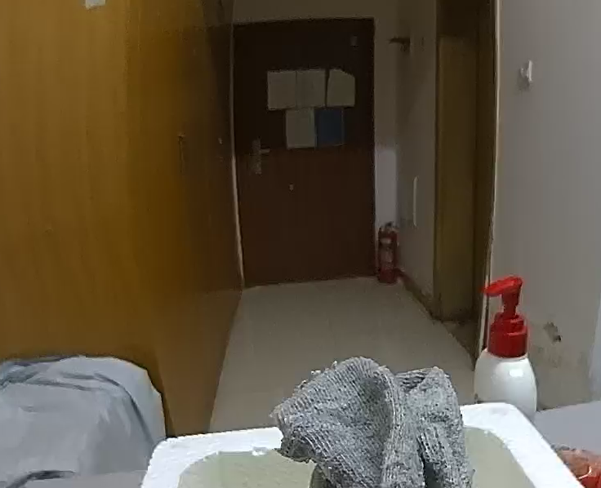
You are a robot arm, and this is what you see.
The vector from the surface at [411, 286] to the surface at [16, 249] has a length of 2.72 meters.
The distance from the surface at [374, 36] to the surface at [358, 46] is 0.14 meters.
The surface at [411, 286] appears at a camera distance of 3.45 meters.
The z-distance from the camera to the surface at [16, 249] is 1.27 meters.
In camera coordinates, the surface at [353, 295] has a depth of 3.54 meters.
